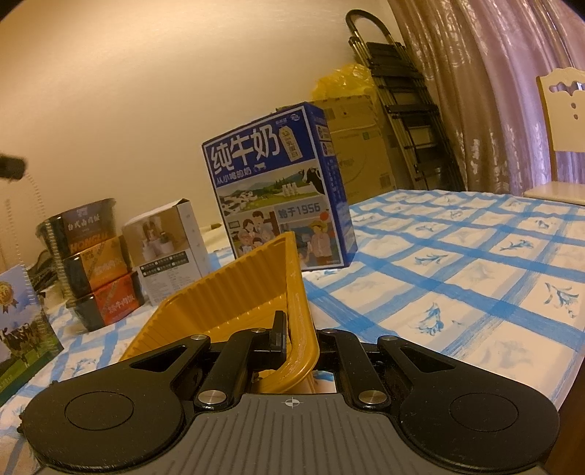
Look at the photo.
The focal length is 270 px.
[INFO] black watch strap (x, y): Can't see any black watch strap.
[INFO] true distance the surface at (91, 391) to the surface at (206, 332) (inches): 11.5
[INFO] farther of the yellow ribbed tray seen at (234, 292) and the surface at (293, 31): surface at (293, 31)
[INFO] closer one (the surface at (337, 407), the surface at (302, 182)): surface at (337, 407)
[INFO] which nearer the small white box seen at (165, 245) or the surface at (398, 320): surface at (398, 320)
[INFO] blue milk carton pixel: (278, 190)
